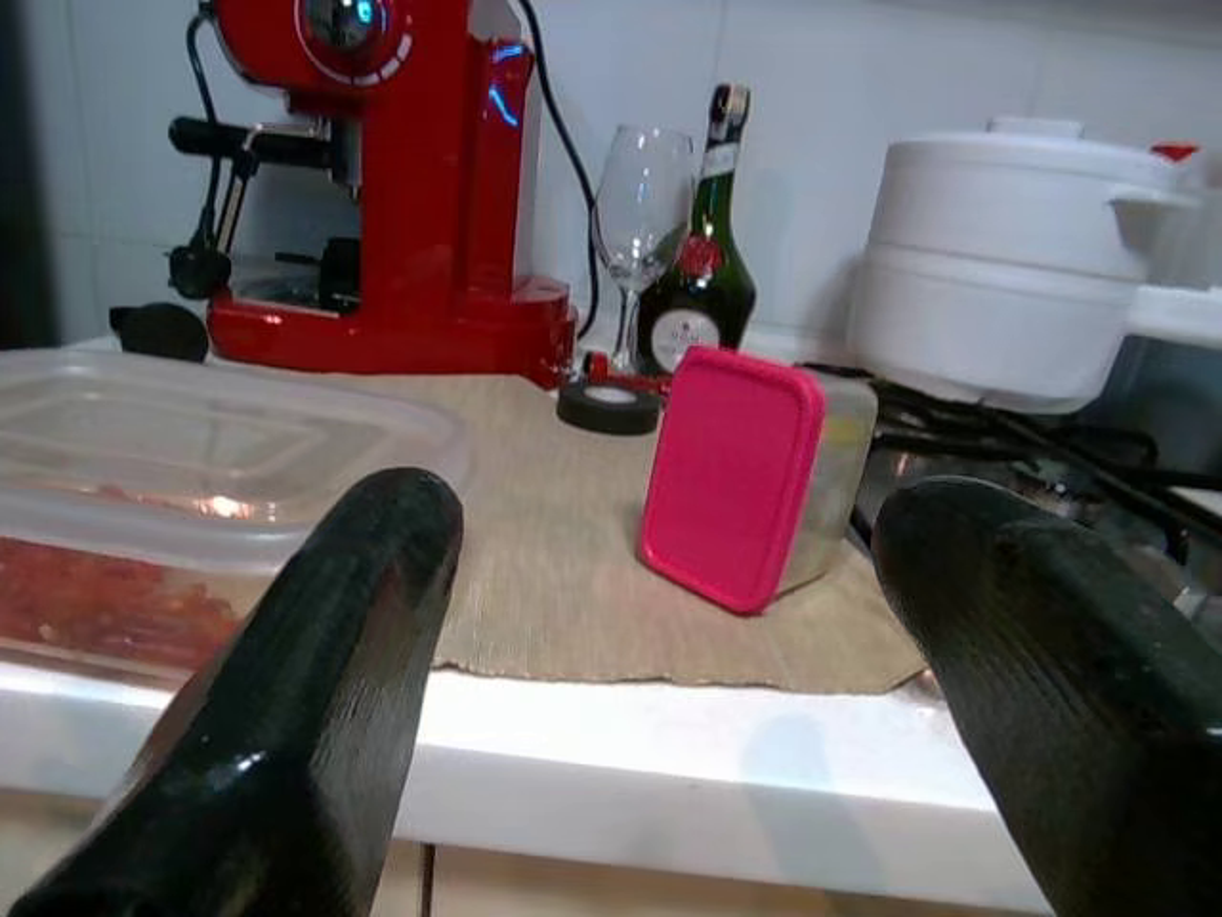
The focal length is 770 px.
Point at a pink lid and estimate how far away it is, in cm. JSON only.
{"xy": [745, 415], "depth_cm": 28.9}
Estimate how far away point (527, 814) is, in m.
0.22
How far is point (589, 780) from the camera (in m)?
0.22
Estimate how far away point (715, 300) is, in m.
0.64
